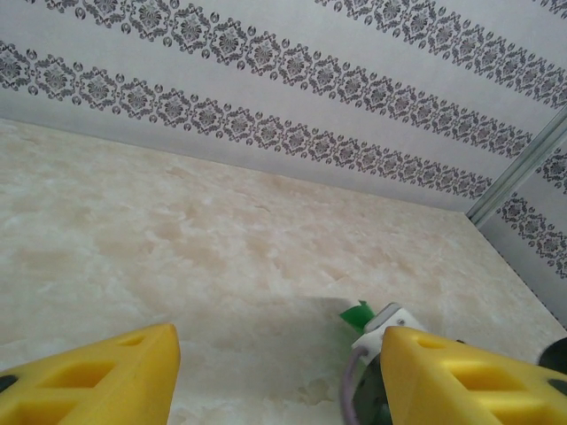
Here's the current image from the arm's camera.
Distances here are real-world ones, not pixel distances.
Quick check: how far is the spot at x=494, y=63 from the spot at x=541, y=42? Reply in plain English.
Answer: The real-world distance between the spot at x=494, y=63 and the spot at x=541, y=42 is approximately 91 mm.
What's the depth to the spot at x=48, y=342? Reply in plain English.
Answer: The spot at x=48, y=342 appears at a camera distance of 322 mm.
The spot at x=494, y=63 vs the spot at x=134, y=213: is the first one nearer the camera? Yes or no?
Answer: no
Please give distance of the spot at x=48, y=342 from the spot at x=468, y=18. Reply in plain English.
Answer: The estimated distance from the spot at x=468, y=18 to the spot at x=48, y=342 is 772 mm.
I need to know if the spot at x=468, y=18 is closer than 1000 mm to the camera. Yes or no?
Answer: yes
